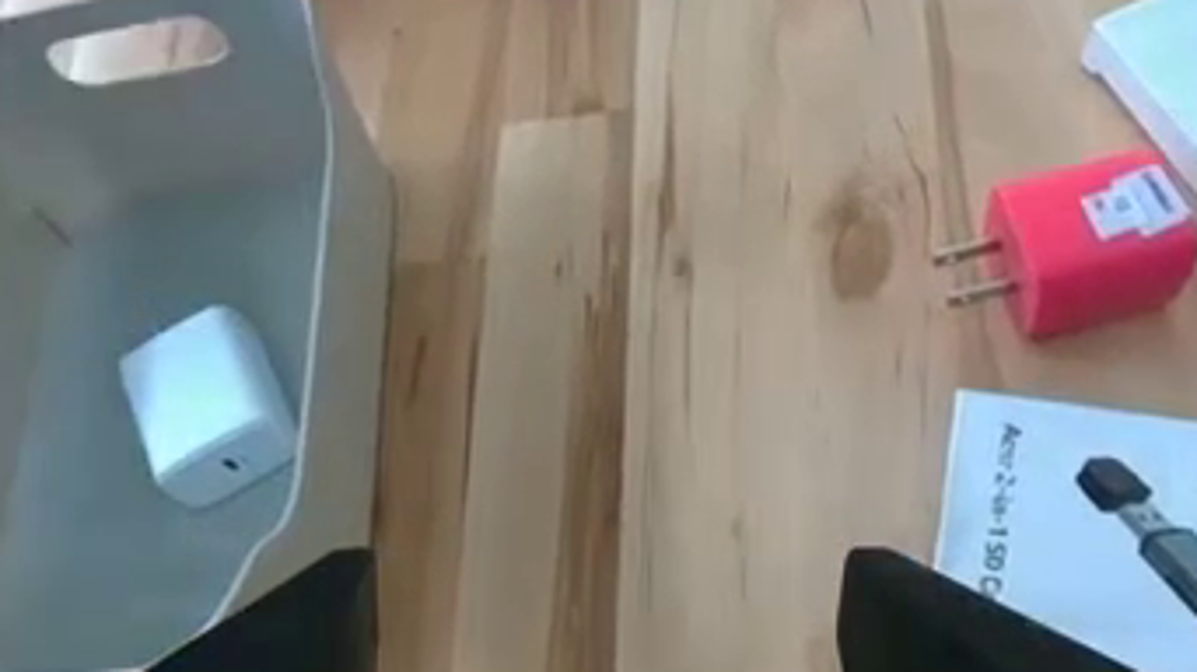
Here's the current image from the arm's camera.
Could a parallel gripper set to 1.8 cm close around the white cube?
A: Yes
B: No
B
